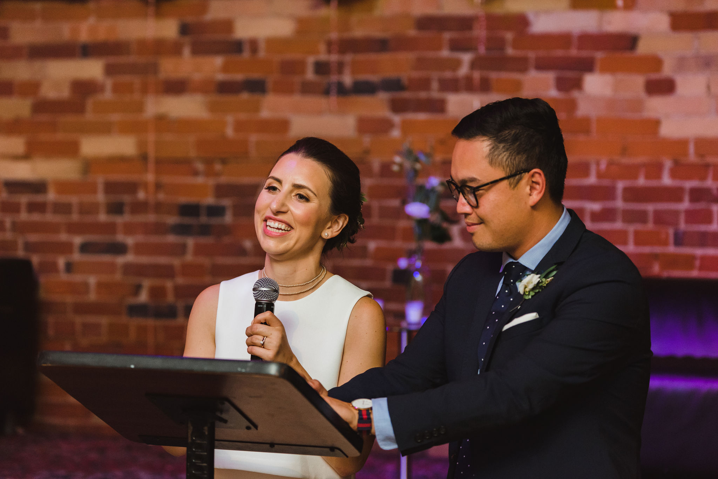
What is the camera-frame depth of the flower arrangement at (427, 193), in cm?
824.0
